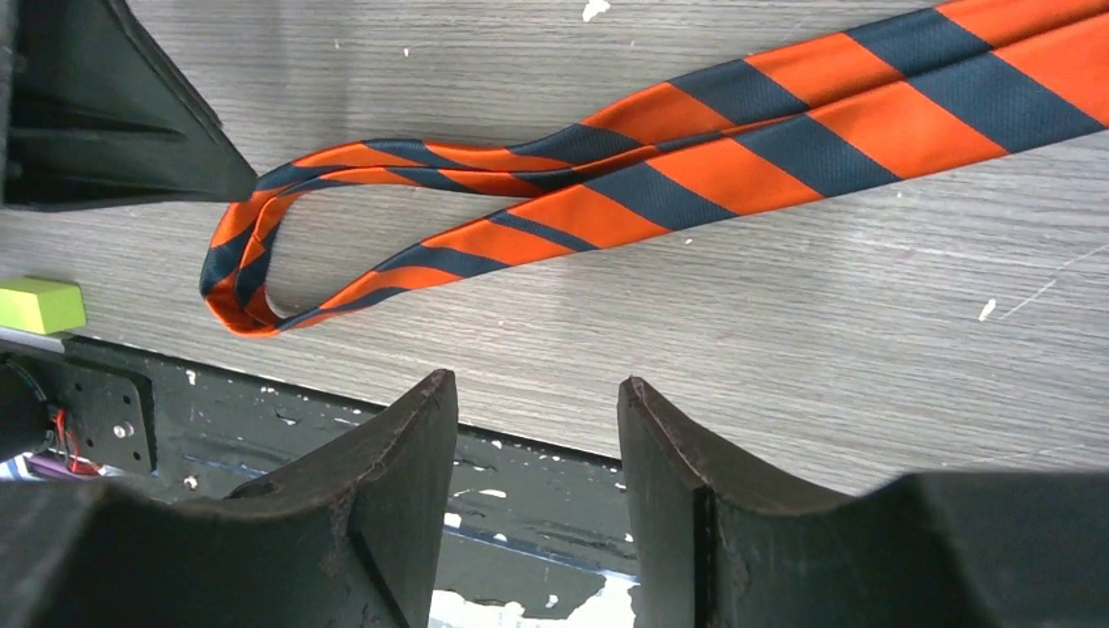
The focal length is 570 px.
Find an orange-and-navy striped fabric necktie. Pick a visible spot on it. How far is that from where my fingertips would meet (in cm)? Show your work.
Where the fingertips would meet: at (536, 389), depth: about 14.9 cm
Orange-and-navy striped fabric necktie: at (960, 84), depth: about 17.8 cm
Ahead = object depth - fingertip depth = 17.8 - 14.9 = 2.9 cm
Right of the fingertips: about 13.5 cm
Down from the fingertips: about -9.3 cm
Distance = sqrt(ahead^2 + right^2 + down^2) = sqrt(2.9^2 + 13.5^2 + (-9.3)^2) = 16.6 cm
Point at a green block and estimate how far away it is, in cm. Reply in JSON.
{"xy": [39, 304], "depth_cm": 32.2}
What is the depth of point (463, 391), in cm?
28.3
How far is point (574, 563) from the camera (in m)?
0.292
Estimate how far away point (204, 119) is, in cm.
18.6
